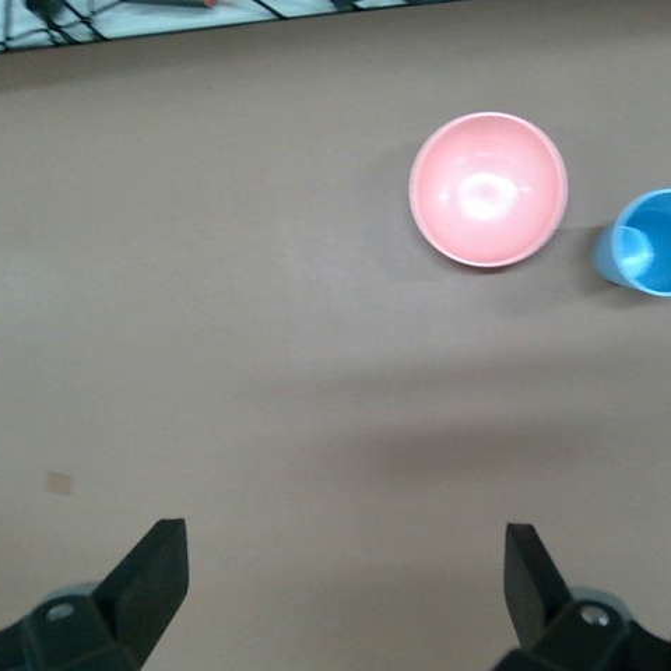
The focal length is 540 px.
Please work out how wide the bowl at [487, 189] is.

13.9 centimeters

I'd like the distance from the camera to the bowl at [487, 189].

52.0 centimeters

